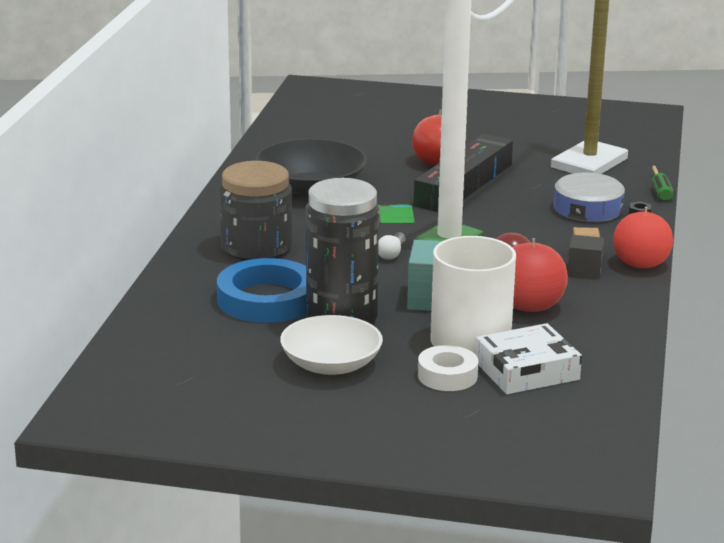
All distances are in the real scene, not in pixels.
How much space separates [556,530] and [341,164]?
2.562ft

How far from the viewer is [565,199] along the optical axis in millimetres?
1996

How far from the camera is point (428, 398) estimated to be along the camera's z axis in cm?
161.3

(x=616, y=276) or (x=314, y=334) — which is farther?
(x=616, y=276)

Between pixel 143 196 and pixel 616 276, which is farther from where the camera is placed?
pixel 143 196

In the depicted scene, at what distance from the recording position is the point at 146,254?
218.9 cm

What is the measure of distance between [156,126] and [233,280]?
1.473ft

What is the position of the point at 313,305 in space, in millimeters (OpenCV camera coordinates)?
(-51, 35, 1728)

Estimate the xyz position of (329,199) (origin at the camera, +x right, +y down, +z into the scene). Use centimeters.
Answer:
(-3.3, -7.3, 167.5)

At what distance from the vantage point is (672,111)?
7.729 ft

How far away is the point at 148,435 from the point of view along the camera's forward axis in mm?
1545

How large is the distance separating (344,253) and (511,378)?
218 millimetres

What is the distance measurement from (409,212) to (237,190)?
0.850 feet

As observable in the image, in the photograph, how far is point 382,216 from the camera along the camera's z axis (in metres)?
2.01

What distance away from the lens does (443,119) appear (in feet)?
6.10

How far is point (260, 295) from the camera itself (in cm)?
175.7

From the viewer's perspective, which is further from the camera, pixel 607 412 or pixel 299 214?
pixel 299 214
